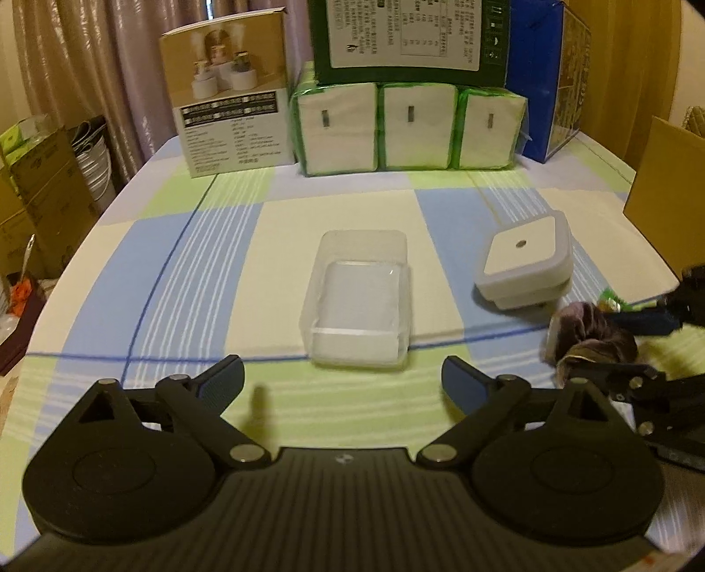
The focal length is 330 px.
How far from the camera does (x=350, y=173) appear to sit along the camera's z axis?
0.339 metres

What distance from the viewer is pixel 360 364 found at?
0.178m

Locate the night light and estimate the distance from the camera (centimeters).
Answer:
(524, 269), 16.8 centimeters

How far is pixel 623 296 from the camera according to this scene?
0.197 meters

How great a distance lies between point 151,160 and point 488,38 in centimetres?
48.0

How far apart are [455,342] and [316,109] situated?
0.792 ft

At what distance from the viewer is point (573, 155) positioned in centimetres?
39.4

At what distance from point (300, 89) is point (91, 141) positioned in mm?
1127

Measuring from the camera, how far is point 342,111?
28.8cm

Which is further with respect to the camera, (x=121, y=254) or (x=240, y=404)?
(x=121, y=254)

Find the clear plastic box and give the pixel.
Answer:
(359, 304)

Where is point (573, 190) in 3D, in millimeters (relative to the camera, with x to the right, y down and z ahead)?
(273, -106, 313)

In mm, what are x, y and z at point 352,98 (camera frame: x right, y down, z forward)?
(7, -173, 280)

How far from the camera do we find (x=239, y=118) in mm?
312

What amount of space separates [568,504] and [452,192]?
30.4 cm

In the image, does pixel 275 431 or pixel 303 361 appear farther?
pixel 303 361

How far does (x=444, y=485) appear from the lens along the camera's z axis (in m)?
0.051

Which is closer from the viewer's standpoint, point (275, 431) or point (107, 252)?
point (275, 431)

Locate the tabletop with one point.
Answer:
(220, 247)

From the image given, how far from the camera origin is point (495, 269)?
0.186m
